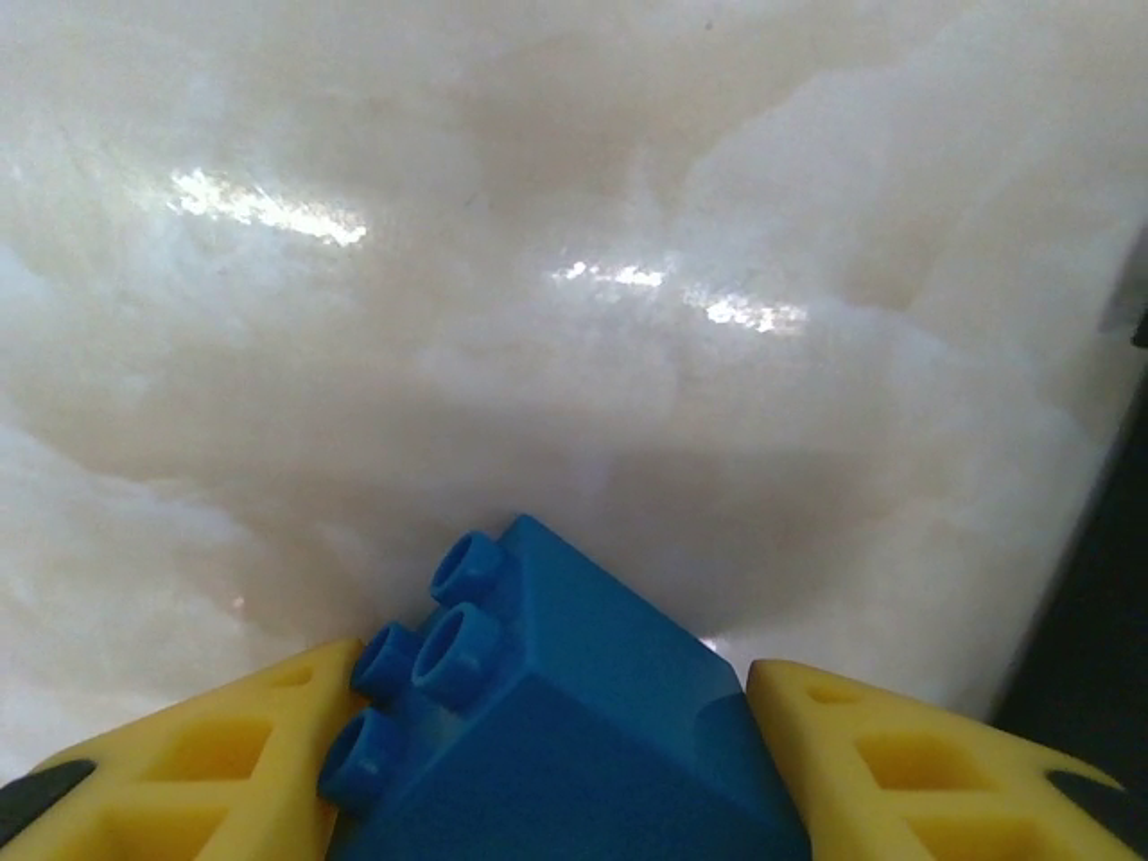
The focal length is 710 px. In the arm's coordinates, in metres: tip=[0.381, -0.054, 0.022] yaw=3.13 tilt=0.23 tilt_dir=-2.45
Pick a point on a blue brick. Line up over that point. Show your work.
Blue brick: at (583, 718)
Spot straight below the gripper: (568, 693)
Gap right in the picture ≈ -0.003 m
Gap up in the picture ≈ 0.017 m (measured in the arm's xy plane; from this camera angle, the point appears below the landing spot)
Picture right, in the arm's axes = (cos(yaw), sin(yaw)) = (cos(3.13), sin(3.13)) = (-1.000, 0.012)
Picture up, in the arm's axes = (-sin(yaw), cos(yaw)) = (-0.012, -1.000)
Move = gap right × picture right + gap up × picture up = -0.003 × (-1.000, 0.012) + 0.017 × (-0.012, -1.000) = (0.003, -0.017) m
New position = tip + move = (0.381, -0.054) + (0.003, -0.017) = (0.384, -0.071) m
Length of the move = √(0.003² + (-0.017)²) = 0.017 m
Already lined up (within 0.02 m)? 0.017 < 0.02, so yes
